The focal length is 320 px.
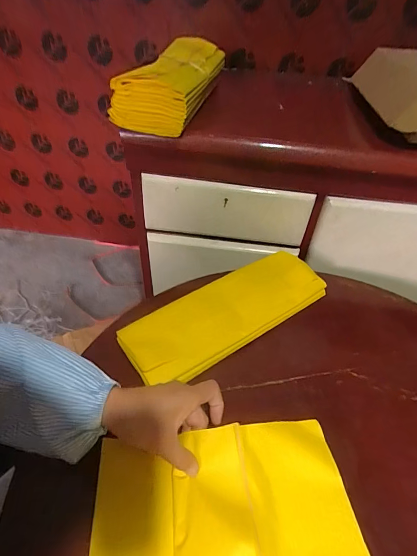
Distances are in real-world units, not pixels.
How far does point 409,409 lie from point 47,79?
1240 mm

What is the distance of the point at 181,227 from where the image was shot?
692 mm

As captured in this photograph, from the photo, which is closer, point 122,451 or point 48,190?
point 122,451

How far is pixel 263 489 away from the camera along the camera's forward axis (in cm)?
34.9

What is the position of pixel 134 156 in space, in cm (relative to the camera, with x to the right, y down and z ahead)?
(-13.3, -21.8, 58.4)

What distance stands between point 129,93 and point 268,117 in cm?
70.4

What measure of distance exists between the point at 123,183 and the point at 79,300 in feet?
1.513

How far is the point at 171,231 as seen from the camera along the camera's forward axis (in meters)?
0.702

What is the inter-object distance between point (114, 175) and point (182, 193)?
653 mm

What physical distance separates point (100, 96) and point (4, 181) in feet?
2.063

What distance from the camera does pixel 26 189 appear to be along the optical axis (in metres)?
1.298

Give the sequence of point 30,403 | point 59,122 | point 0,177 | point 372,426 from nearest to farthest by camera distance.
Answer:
point 30,403
point 372,426
point 59,122
point 0,177

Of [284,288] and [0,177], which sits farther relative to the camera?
[0,177]

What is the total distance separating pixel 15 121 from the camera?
1085 millimetres

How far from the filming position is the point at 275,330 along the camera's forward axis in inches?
21.44

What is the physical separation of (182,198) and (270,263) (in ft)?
0.712

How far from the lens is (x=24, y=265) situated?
1348 mm

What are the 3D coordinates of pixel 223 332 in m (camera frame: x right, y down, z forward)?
(0.023, 0.084, 0.496)

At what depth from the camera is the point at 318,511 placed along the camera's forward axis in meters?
0.335

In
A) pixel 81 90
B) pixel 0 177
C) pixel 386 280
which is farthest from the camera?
pixel 0 177

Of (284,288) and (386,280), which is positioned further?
(386,280)

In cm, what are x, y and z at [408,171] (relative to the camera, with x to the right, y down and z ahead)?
(34.2, -18.3, 55.7)

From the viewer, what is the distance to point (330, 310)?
58.5 centimetres
